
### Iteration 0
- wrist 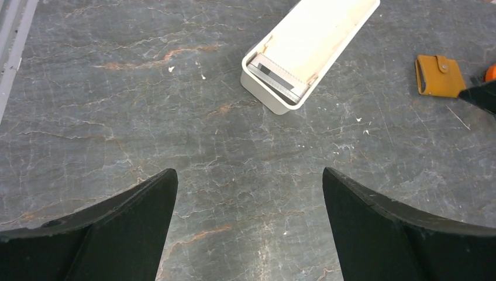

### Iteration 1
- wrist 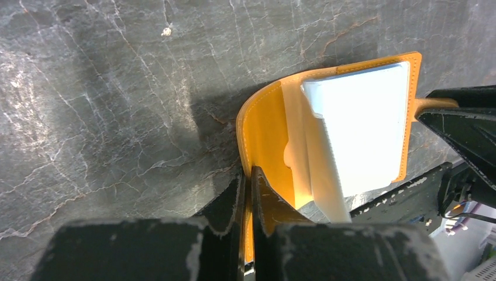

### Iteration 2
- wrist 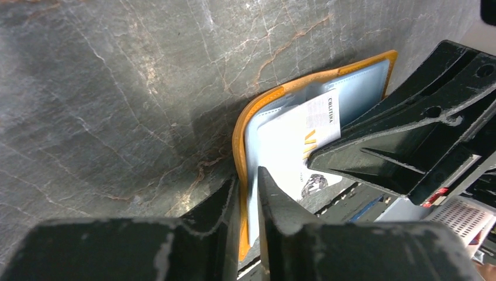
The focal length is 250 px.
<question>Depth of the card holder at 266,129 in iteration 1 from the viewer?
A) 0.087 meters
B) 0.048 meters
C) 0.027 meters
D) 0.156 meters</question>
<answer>D</answer>
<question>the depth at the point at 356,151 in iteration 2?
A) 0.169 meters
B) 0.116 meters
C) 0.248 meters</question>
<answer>A</answer>

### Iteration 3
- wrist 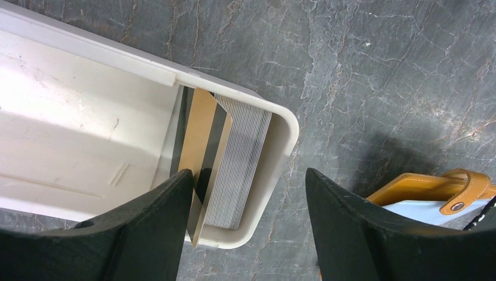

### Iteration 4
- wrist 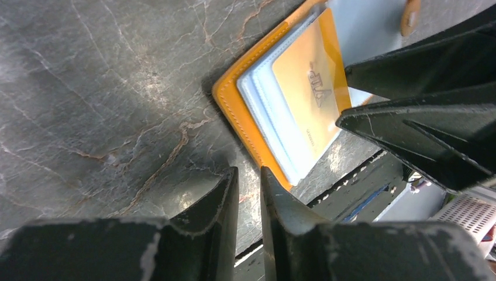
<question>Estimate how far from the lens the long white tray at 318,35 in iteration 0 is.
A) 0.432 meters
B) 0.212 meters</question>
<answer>A</answer>
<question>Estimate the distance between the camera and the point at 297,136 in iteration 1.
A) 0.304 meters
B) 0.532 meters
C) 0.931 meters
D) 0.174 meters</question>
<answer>D</answer>
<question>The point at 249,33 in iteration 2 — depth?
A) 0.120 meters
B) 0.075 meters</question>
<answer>A</answer>
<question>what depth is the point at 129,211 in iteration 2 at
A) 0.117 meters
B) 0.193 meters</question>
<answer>A</answer>
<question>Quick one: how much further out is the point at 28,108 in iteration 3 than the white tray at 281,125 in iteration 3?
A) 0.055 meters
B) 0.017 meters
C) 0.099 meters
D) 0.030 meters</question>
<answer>D</answer>
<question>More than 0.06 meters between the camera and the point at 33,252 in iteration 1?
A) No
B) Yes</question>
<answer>B</answer>
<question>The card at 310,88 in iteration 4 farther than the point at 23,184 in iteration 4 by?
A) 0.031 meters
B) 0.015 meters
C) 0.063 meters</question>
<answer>C</answer>
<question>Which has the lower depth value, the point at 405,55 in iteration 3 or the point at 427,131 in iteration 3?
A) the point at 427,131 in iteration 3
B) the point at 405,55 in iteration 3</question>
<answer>B</answer>
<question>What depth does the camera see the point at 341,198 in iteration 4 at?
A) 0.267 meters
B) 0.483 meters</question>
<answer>A</answer>
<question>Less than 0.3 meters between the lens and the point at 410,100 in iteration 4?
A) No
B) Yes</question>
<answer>B</answer>
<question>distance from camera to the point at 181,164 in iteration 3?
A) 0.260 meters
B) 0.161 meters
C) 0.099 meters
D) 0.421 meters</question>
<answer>B</answer>
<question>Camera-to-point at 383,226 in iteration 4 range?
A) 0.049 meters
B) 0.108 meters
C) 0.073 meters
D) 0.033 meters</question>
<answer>D</answer>
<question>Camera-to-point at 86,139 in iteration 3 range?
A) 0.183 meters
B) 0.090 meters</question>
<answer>A</answer>
